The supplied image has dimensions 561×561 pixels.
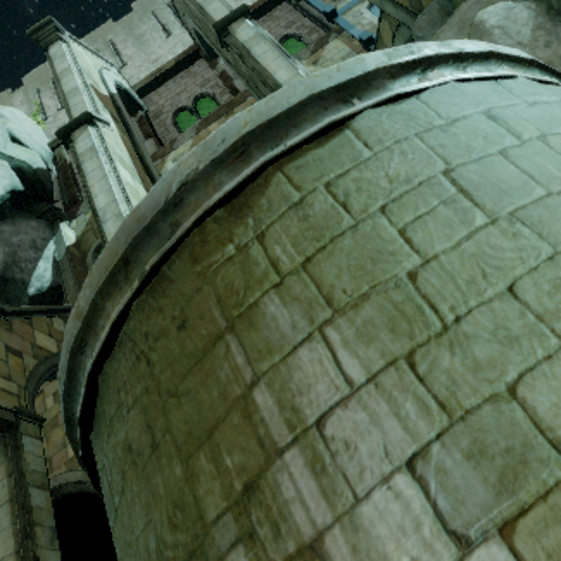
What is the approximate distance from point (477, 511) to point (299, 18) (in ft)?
79.1

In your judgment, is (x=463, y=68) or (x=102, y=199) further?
(x=102, y=199)

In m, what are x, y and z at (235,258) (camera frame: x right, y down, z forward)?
(-0.23, -0.14, 3.19)

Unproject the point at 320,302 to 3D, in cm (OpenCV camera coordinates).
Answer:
(21, 10, 274)

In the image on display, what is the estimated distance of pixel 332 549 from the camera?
2.20 meters

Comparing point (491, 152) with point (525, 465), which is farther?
point (491, 152)

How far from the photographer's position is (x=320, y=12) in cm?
2178

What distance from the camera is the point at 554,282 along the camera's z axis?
229cm

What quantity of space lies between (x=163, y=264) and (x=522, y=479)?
2439 mm

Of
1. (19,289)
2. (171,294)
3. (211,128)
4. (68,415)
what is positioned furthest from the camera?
(211,128)

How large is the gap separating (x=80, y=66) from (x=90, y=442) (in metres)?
14.3

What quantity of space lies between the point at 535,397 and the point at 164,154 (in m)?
20.3

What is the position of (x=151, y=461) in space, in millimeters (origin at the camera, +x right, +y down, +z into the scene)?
(-695, 1001, 3242)

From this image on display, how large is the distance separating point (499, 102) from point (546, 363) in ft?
6.29

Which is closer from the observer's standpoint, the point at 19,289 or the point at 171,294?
the point at 171,294

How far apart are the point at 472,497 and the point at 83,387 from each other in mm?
2915

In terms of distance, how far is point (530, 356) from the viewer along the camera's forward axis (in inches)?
84.7

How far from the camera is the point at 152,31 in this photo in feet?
98.0

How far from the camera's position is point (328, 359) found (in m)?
2.56

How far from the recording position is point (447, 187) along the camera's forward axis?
9.17ft

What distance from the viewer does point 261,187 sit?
3.35 meters

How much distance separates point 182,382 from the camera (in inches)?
124

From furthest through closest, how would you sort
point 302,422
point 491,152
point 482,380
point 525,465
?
point 491,152 → point 302,422 → point 482,380 → point 525,465
